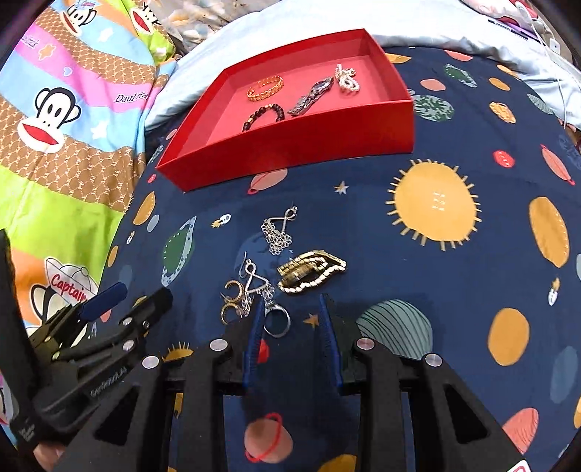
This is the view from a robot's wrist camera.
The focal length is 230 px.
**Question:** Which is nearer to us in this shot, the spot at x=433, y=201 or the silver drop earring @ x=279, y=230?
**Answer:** The spot at x=433, y=201.

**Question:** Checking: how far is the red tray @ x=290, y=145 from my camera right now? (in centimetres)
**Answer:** About 16.8 centimetres.

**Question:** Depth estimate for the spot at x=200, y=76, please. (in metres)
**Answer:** About 0.378 metres.

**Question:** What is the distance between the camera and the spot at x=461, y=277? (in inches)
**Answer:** About 4.3 inches.

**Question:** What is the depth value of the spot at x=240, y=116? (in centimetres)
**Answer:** About 27.8 centimetres.

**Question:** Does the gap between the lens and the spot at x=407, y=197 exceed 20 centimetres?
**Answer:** No.

